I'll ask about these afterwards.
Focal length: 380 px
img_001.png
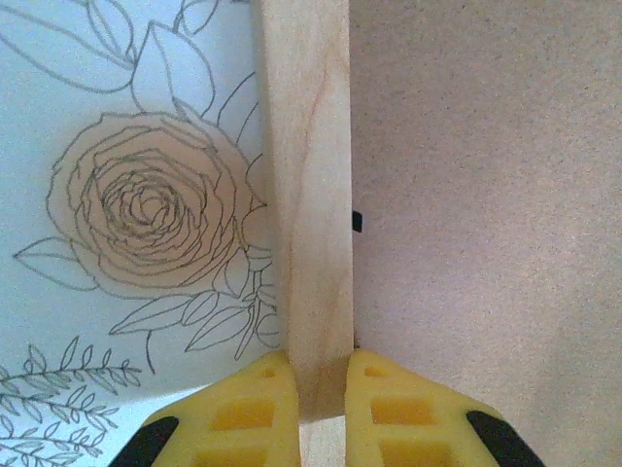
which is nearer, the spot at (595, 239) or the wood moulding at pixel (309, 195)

The wood moulding at pixel (309, 195).

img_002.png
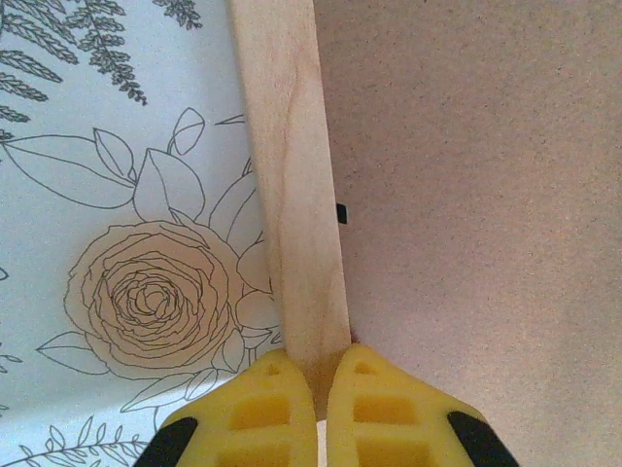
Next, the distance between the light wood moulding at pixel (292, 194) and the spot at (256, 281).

26 millimeters.

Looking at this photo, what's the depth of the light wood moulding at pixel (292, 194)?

82 millimeters.

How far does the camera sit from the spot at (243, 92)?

78 millimeters.

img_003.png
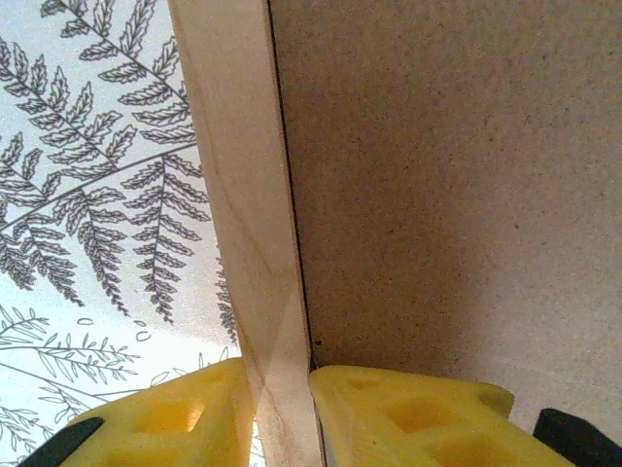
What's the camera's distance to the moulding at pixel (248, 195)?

75 millimeters.

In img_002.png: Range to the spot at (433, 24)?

88 millimeters.

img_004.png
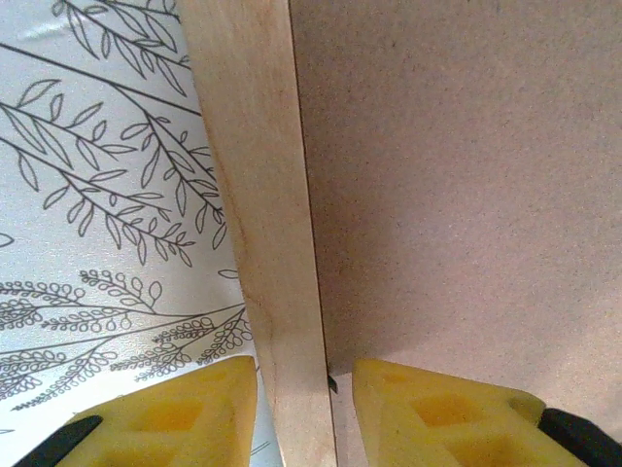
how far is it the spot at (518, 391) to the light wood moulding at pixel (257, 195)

61 millimeters.

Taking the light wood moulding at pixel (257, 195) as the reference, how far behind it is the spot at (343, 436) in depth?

49 millimeters.

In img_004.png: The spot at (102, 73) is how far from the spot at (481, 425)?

87 millimeters.

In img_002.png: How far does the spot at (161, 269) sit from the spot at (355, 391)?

52 millimeters.

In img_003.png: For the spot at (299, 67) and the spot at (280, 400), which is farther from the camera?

The spot at (280, 400).

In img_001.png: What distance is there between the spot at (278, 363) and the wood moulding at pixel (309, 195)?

38 millimeters.

